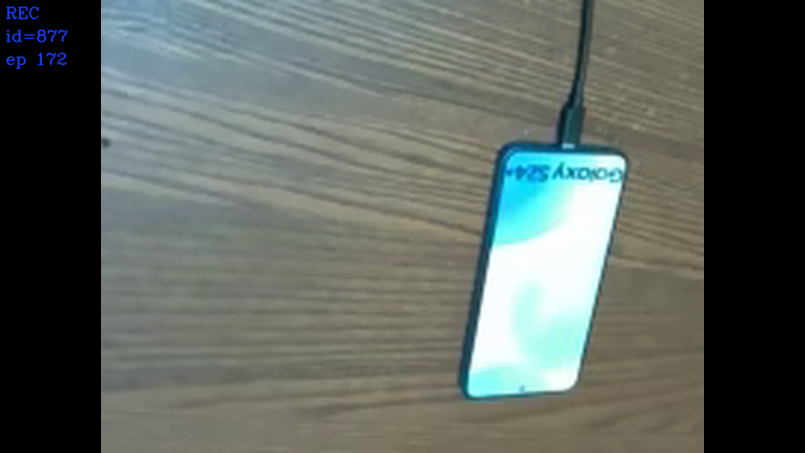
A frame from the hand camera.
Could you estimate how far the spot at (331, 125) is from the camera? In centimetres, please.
48.1

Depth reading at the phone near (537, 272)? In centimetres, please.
54.0

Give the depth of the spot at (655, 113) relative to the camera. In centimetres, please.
52.1

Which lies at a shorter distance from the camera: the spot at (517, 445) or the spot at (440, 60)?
spot at (440, 60)

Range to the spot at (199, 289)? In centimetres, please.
50.3

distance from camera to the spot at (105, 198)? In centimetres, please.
47.2

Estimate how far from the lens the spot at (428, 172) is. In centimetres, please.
50.5

